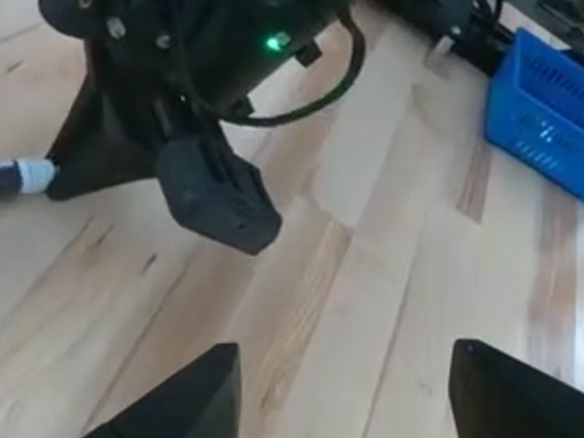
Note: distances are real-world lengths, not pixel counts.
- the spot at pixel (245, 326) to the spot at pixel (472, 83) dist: 0.386 m
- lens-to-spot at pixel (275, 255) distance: 0.370 m
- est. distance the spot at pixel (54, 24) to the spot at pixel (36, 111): 0.130 m
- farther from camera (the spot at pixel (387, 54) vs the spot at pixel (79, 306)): The spot at pixel (387, 54)
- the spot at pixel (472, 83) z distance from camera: 0.610 m
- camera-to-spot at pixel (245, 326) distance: 0.332 m
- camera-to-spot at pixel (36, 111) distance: 0.358 m
